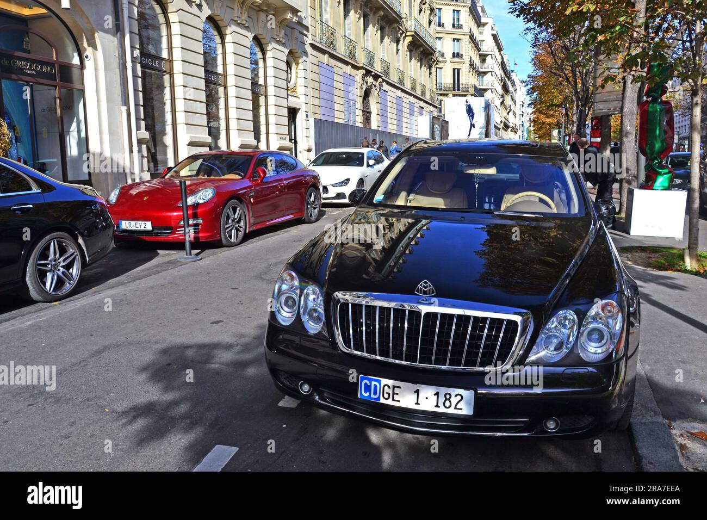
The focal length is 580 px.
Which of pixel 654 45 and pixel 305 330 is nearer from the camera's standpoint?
pixel 305 330

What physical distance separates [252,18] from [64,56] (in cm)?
948

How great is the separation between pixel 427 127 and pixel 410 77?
1171cm

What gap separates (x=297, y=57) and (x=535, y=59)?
20.7 metres

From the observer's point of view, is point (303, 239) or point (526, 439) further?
point (303, 239)

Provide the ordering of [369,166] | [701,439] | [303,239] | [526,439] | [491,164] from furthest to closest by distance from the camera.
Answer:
[369,166] → [303,239] → [491,164] → [701,439] → [526,439]

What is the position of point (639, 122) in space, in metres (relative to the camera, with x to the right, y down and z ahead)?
(5.64, -2.71, 11.53)

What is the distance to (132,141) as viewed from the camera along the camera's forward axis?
15.2m

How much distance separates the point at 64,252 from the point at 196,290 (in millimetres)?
1410

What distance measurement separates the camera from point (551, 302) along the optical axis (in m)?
2.65

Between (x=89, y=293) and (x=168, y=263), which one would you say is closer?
(x=89, y=293)

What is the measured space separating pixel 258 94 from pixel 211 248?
14871 mm

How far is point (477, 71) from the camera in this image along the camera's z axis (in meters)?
78.7

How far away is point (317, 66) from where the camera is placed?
2819cm

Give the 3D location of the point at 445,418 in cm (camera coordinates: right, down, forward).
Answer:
(41, 71, 261)

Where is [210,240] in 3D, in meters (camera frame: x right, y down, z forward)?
(-2.23, -0.30, 9.11)

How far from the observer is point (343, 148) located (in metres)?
16.8

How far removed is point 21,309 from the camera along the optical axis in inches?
227

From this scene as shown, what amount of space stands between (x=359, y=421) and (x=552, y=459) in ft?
3.29

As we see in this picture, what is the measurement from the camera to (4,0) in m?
12.3

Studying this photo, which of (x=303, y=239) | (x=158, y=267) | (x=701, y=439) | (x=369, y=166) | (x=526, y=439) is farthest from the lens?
(x=369, y=166)

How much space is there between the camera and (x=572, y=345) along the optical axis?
8.50 ft

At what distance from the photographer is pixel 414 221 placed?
382 centimetres
